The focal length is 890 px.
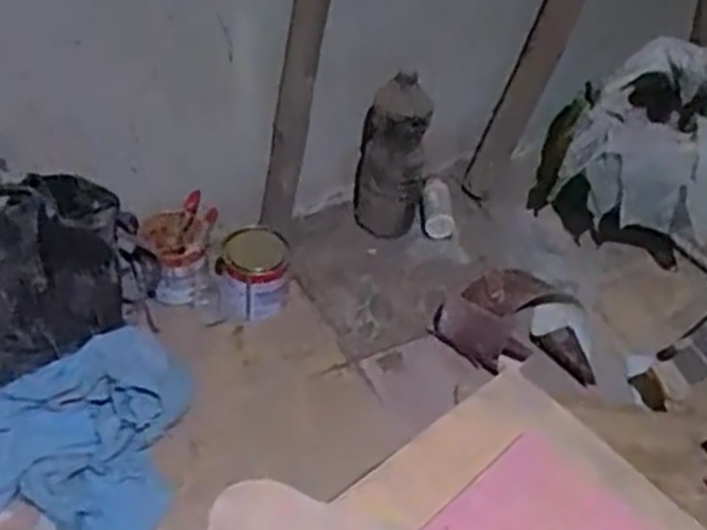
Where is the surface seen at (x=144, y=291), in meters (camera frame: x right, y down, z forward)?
(-0.328, 0.041, 1.412)

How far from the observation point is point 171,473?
1.18 m

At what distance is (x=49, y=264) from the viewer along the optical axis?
43.52 inches

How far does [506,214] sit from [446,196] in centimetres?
13.5

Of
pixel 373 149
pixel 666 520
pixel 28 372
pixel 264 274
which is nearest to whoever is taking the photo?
pixel 666 520

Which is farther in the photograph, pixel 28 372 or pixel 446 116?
pixel 446 116

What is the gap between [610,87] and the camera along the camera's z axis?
1.43 meters

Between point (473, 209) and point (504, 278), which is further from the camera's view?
point (473, 209)

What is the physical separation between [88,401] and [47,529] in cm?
16.3

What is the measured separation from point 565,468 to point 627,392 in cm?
64.0

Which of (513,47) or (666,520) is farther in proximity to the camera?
(513,47)

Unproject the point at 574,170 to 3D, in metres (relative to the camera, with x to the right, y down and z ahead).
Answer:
(0.359, -0.154, 1.438)

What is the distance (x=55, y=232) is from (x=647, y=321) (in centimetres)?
93.8

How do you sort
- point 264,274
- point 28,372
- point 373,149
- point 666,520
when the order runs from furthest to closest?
point 373,149 > point 264,274 > point 28,372 > point 666,520

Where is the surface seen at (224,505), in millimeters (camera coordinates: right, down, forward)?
(-94, 176, 656)

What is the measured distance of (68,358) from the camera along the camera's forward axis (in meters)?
1.17

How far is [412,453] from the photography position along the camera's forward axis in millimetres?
749

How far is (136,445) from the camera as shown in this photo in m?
1.19

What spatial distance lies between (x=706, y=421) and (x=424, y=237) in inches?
21.33

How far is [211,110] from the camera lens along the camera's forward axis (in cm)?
138.9

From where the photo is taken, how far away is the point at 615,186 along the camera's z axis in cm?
143.9

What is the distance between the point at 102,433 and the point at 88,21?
55.7cm

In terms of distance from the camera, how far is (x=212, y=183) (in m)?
1.43
